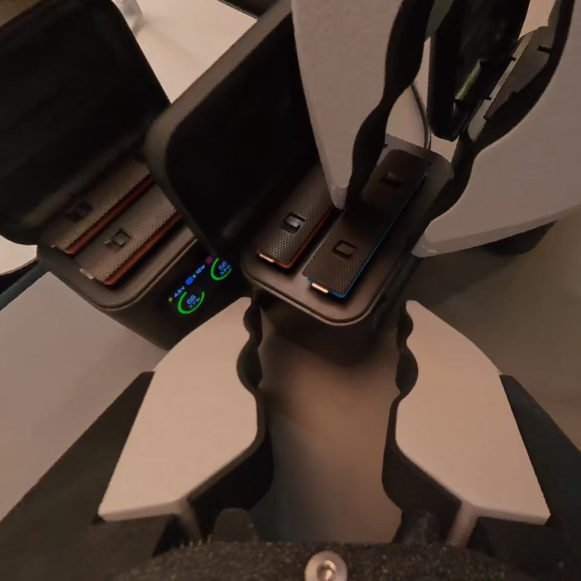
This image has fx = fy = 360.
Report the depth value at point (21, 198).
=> 136 mm.
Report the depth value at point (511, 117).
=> 66 mm.
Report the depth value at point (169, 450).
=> 70 mm.
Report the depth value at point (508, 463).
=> 61 mm.
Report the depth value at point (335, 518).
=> 121 mm.
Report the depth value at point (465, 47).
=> 124 mm.
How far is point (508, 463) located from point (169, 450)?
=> 66 mm.
